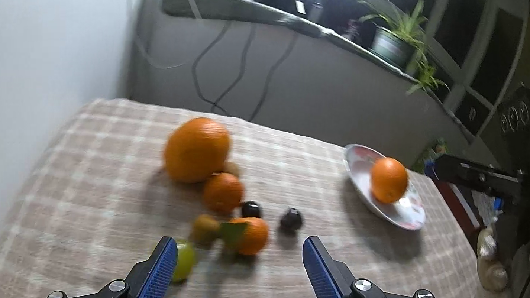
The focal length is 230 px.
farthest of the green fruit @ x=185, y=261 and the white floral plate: white floral plate
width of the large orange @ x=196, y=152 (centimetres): 6.2
